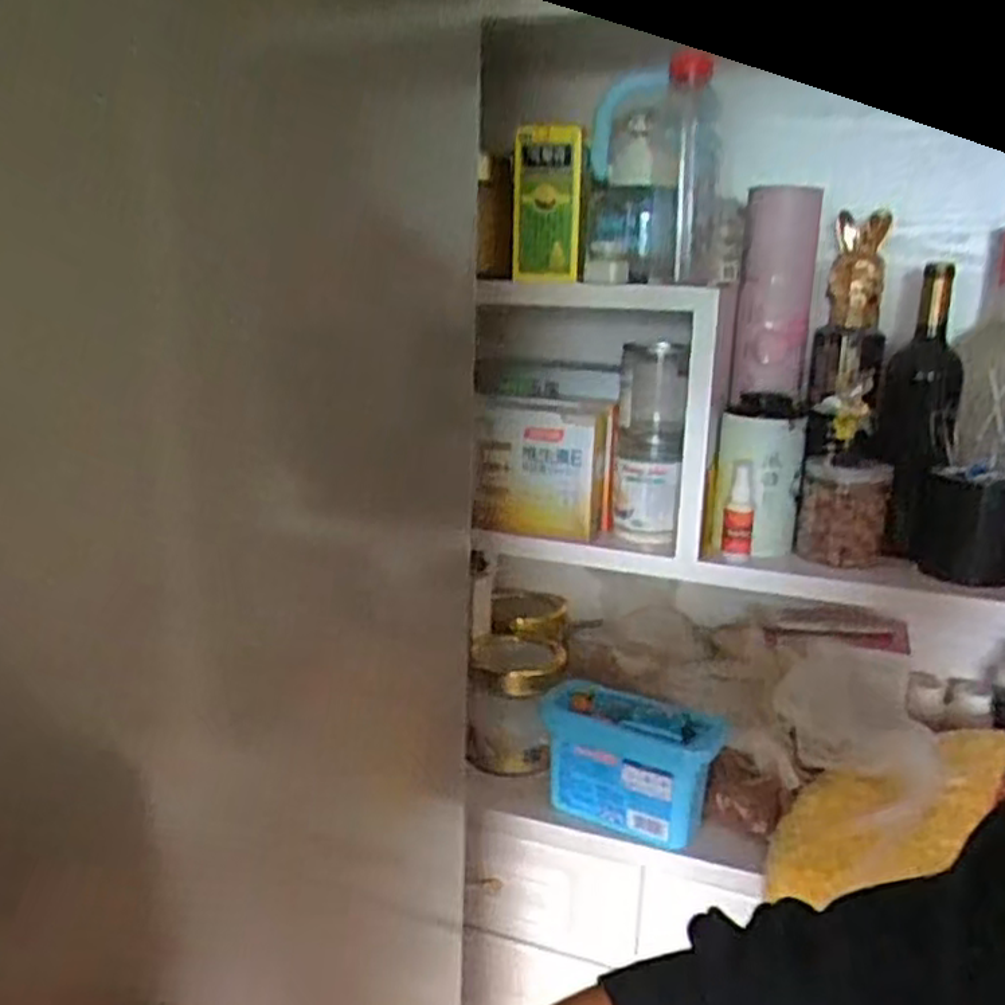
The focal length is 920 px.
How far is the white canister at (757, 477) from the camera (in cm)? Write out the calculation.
Edges: (761, 392), (741, 561)
Actual size ≈ 17.2 cm
Apparent size = √((761 − 741)² + (561 − 392)²) = 170 px
Distance from the camera = focal length × actual size / apparent size = 920 × 17.2 / 170 = 93.1 cm
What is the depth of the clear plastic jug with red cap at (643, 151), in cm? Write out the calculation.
Edges: (682, 48), (672, 283)
Actual size ≈ 23.3 cm
Apparent size = √((682 − 672)² + (283 − 48)²) = 235 px
Distance from the camera = focal length × actual size / apparent size = 920 × 23.3 / 235 = 91.2 cm
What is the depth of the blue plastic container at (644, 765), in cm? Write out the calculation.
Edges: (542, 703), (718, 754)
Actual size ≈ 18.4 cm
Apparent size = √((718 − 542)² + (754 − 703)²) = 183 px
Distance from the camera = focal length × actual size / apparent size = 920 × 18.4 / 183 = 92.5 cm
